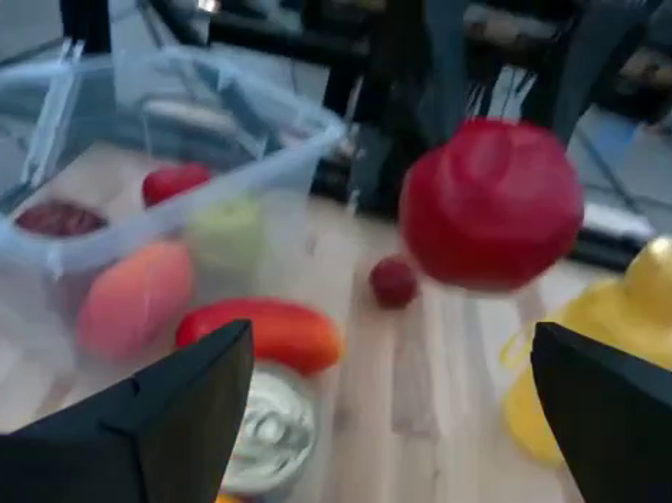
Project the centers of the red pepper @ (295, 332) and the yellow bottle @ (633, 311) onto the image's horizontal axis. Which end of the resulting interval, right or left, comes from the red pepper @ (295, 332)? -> Left
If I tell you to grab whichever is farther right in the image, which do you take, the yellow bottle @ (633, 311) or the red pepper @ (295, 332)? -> The yellow bottle
